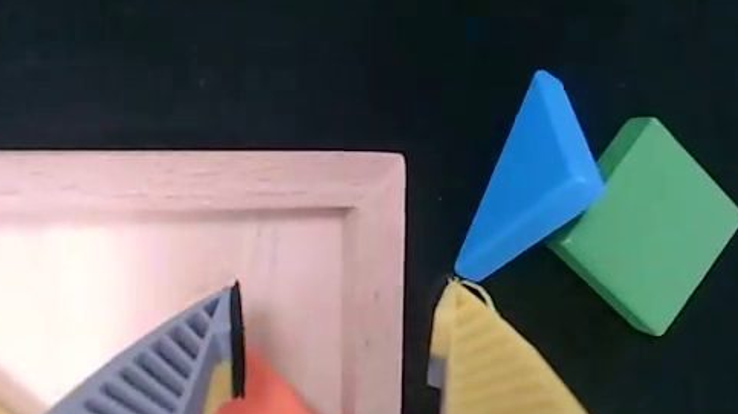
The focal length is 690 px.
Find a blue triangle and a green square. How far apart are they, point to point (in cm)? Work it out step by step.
Blue triangle: at (530, 176), depth ≈ 14.2 cm
Green square: at (648, 222), depth ≈ 15.2 cm
Offset across the image ≈ 3.1 cm
Depth offset = 15.2 - 14.2 = 1.0 cm
Straight-line distance = sqrt(offset across the image^2 + depth offset^2) = sqrt(3.1^2 + 1.0^2) = 3.3 cm
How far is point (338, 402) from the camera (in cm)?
14.5
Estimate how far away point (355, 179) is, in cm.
13.8
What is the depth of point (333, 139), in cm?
13.7
